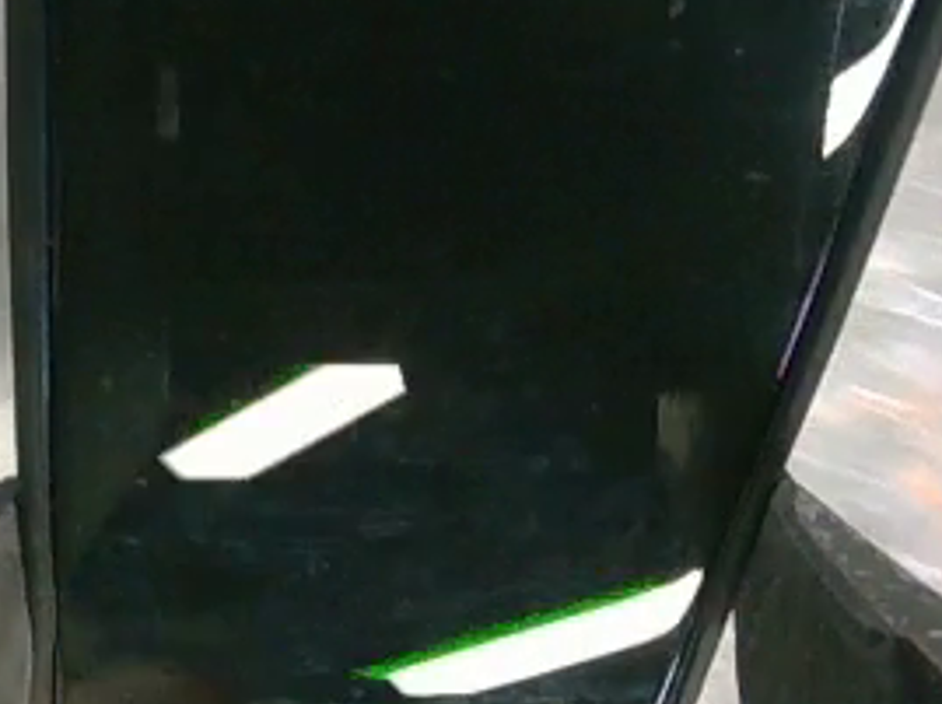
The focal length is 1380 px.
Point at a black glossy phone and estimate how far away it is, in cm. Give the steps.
Location: (471, 204)
Edges: (8, 203), (884, 203)
Size in the image = 884 - 8 = 876 px
Physical size ≈ 7.6 cm
Depth = focal length × physical size / size in the image = 1380 × 7.6 / 876 = 12.0 cm
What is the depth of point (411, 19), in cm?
10.9
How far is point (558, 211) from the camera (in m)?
0.12
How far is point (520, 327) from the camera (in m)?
0.12
